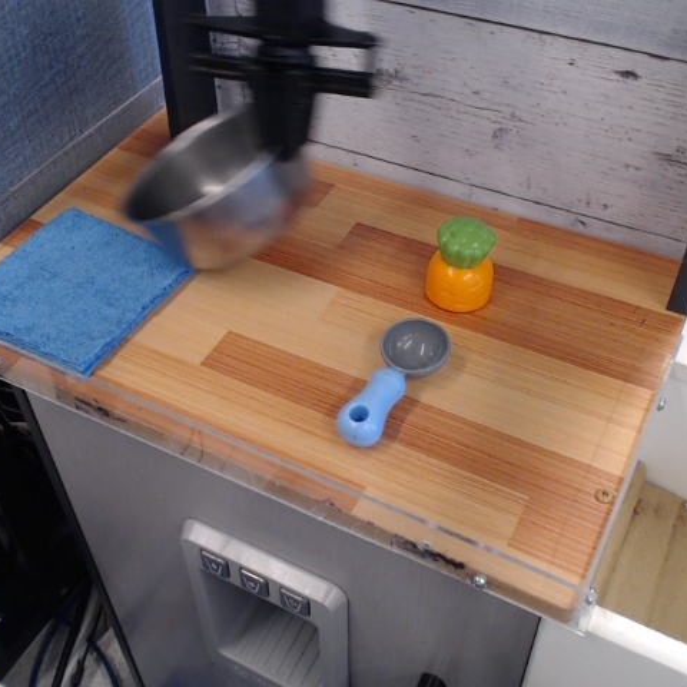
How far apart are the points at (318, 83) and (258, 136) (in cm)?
4.5
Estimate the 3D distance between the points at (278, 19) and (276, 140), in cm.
7.1
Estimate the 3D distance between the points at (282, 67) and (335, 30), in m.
0.034
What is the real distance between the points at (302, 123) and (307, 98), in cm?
1.5
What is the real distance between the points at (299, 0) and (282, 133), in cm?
8.2
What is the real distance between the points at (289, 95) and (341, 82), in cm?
2.8
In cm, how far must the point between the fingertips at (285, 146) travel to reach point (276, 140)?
0.6
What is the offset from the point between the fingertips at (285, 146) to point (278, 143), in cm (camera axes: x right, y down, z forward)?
-0.4, -0.2, 0.4
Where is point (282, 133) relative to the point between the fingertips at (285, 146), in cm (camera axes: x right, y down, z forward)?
-0.2, -0.9, 0.6
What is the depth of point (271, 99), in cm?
47.0
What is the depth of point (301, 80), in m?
0.450
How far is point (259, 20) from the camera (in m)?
0.444
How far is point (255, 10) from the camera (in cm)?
44.2
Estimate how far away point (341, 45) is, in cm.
43.9
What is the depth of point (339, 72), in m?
0.455
